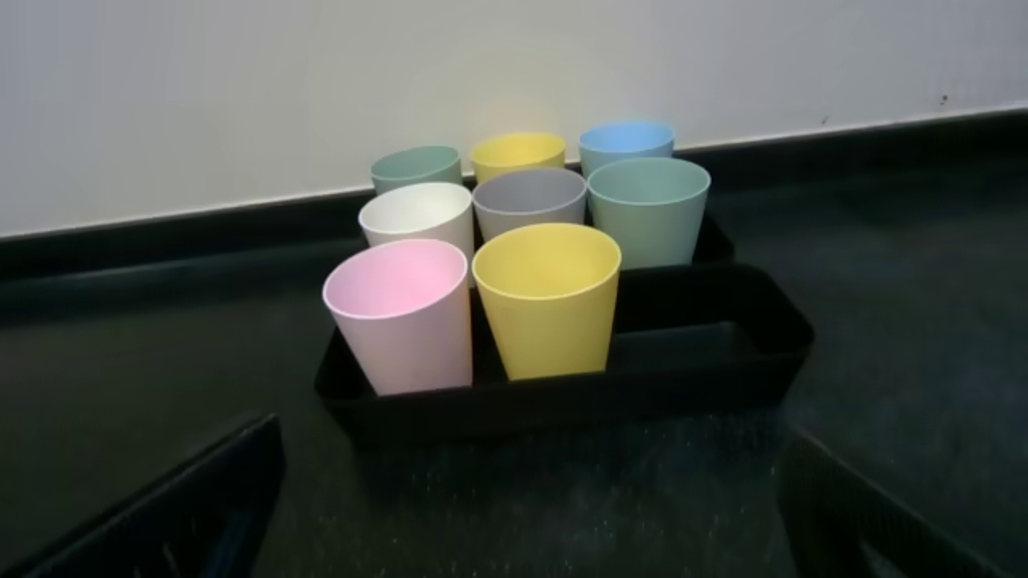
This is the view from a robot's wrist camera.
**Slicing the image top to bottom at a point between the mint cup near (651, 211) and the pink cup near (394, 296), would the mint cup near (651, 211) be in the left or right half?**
Right.

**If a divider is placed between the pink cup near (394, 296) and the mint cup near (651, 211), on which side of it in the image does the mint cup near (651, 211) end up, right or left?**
Right.

